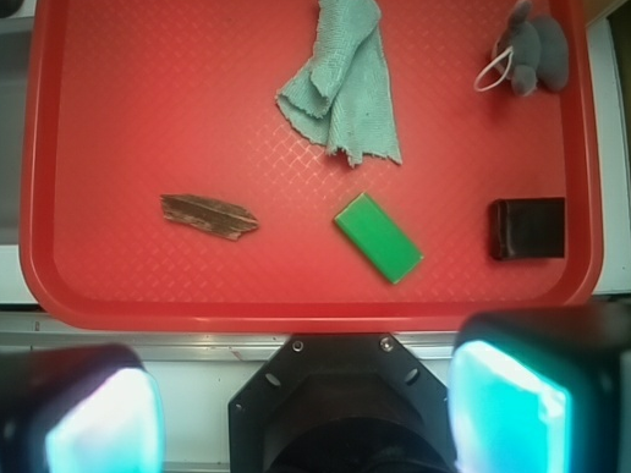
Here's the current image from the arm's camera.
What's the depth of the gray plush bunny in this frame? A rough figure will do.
Roughly 0.26 metres.
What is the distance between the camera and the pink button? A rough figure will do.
I'd need a view that shows the pink button, and this one doesn't.
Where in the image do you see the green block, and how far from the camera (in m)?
(378, 237), 0.29 metres
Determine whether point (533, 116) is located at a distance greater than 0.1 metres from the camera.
Yes.
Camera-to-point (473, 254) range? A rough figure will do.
Roughly 0.30 metres.
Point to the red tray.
(97, 78)
